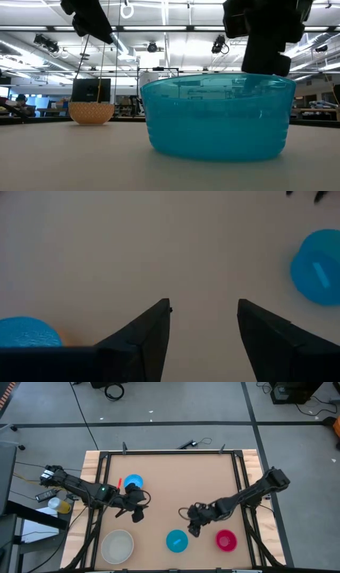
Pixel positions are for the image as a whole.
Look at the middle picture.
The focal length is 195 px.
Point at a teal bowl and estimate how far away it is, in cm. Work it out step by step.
Position in the image: (336, 268)
Edge pixels: (335, 230), (335, 305)
Size in the image = 305 - 230 = 75 px
Actual size ≈ 12.4 cm
Depth = focal length * actual size / size in the image = 195 * 12.4 / 75 = 32.2 cm
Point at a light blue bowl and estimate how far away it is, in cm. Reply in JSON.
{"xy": [26, 333], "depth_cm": 21.9}
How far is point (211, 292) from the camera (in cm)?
30.9
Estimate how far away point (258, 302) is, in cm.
30.7
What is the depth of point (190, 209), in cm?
36.6
